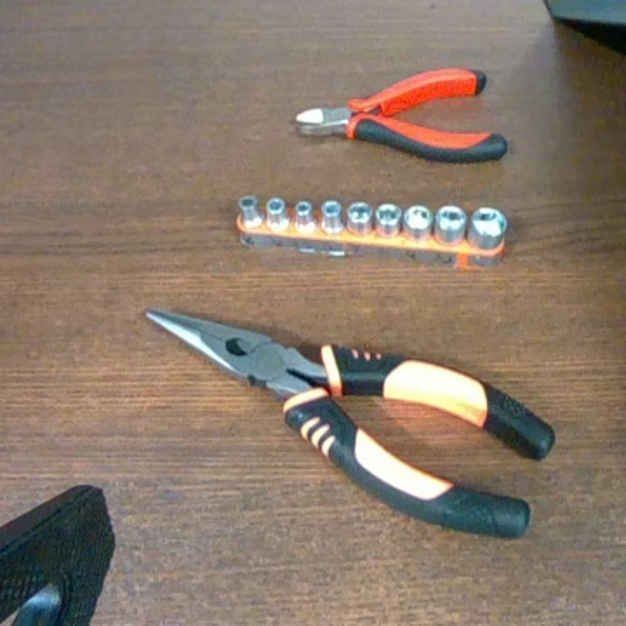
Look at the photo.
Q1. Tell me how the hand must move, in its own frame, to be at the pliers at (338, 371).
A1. 0.6 in left / 1.6 in down / 4.3 in forward

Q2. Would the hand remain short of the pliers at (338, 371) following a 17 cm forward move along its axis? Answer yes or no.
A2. No

